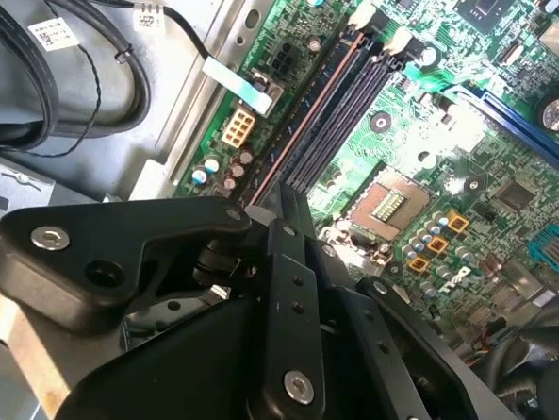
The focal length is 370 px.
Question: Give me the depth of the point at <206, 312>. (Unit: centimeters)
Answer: 8.0

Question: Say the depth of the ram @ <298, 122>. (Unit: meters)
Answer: 0.178

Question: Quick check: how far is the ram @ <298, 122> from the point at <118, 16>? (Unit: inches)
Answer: 4.1

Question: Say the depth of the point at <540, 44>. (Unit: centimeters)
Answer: 19.1

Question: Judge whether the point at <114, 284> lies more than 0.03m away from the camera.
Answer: Yes

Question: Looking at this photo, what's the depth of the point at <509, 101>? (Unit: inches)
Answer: 8.1

